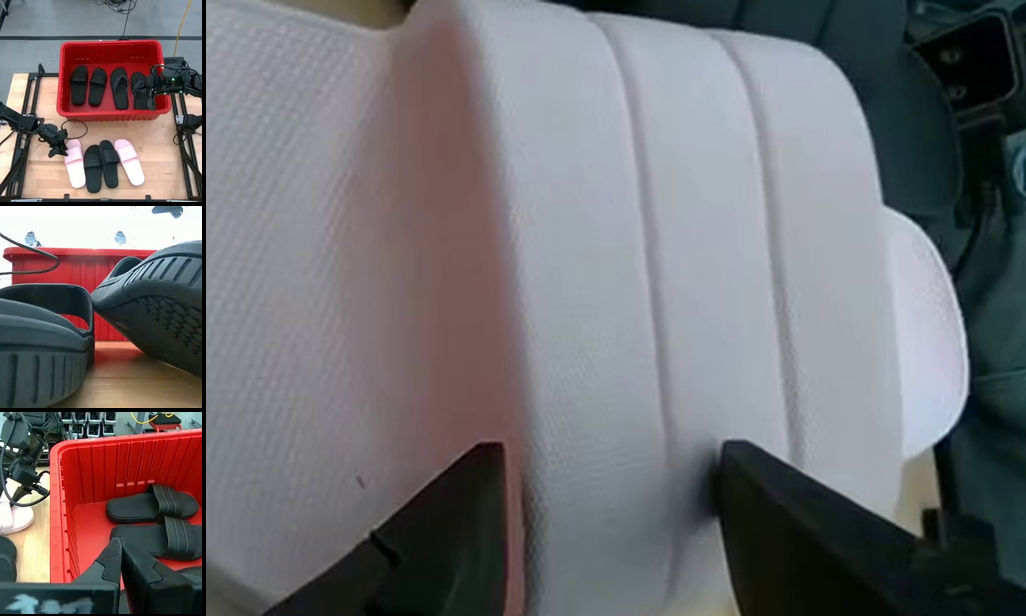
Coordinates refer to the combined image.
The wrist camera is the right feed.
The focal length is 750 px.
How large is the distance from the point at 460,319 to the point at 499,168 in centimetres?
2.2

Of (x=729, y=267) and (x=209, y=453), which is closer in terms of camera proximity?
(x=209, y=453)

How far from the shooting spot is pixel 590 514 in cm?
10.1

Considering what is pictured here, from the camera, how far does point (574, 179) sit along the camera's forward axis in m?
0.104

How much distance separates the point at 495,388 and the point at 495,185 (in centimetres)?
2.7

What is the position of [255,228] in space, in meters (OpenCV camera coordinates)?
(-0.049, -0.011, 0.098)

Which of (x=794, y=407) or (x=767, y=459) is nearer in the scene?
(x=767, y=459)

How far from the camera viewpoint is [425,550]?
0.070 meters

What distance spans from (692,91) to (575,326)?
0.043 meters

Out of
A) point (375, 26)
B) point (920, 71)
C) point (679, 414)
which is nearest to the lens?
point (679, 414)

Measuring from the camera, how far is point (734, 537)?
99 mm

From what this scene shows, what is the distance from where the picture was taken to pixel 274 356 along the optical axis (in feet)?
0.317

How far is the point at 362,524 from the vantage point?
10.1cm

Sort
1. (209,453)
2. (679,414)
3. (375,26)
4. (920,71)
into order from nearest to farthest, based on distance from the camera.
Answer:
(209,453)
(679,414)
(375,26)
(920,71)

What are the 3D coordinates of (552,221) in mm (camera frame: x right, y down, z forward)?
(-9, -11, 101)

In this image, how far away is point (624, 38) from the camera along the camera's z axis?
11.5 cm

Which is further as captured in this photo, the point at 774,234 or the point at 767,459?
the point at 774,234

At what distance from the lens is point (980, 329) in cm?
61.5

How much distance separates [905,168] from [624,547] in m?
0.206

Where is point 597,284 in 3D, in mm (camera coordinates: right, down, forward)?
(-3, -3, 103)

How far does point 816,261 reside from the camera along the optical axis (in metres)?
0.125
